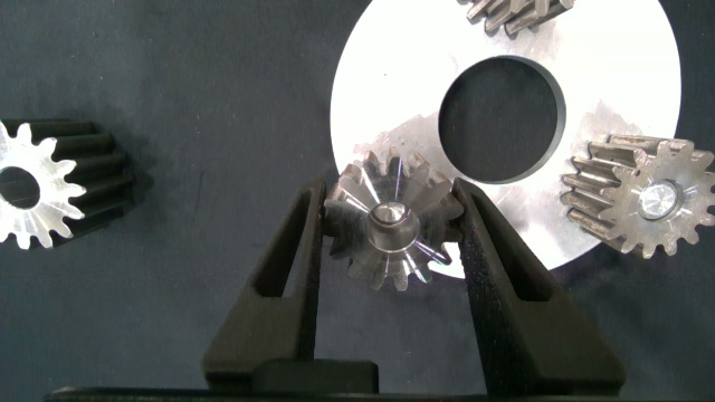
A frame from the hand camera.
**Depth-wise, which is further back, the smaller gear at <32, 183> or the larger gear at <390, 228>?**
smaller gear

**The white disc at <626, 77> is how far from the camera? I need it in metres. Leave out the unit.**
0.139

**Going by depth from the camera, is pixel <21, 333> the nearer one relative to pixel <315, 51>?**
No

